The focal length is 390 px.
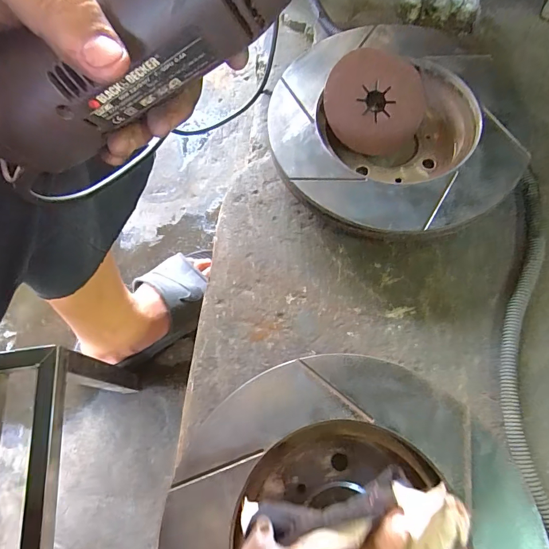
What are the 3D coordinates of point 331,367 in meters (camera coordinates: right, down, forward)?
(0.045, 0.073, 0.302)

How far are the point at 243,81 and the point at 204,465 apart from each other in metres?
0.724

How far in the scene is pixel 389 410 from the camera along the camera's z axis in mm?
288

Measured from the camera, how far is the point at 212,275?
0.394 meters

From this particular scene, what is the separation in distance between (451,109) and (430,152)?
0.161 feet

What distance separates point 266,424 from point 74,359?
0.242 m

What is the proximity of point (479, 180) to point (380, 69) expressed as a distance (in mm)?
165

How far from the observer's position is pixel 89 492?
1.728 ft

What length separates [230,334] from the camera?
0.362 m

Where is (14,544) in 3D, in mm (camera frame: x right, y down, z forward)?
(-346, 358, 512)

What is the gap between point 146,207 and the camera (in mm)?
696

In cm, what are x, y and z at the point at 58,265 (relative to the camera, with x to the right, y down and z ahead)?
(-22.2, -0.9, 39.7)

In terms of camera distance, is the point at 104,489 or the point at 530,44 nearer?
the point at 530,44

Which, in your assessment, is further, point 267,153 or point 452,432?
point 267,153

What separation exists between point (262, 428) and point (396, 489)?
0.332 ft

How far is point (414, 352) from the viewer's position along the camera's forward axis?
34.5 cm

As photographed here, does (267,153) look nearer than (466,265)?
No

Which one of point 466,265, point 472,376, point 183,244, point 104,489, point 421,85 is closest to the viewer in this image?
point 472,376

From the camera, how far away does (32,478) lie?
367 millimetres

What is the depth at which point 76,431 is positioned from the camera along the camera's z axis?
56.2 centimetres

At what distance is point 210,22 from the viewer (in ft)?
0.443

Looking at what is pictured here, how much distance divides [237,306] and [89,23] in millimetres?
274

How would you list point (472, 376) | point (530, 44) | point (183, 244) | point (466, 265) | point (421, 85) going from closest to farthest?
point (472, 376) → point (466, 265) → point (421, 85) → point (530, 44) → point (183, 244)
